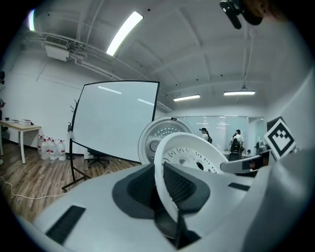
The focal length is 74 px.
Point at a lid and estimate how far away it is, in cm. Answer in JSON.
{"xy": [159, 136], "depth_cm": 30.5}
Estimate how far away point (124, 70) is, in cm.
246.0
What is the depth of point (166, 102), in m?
4.550
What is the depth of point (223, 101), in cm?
288.3
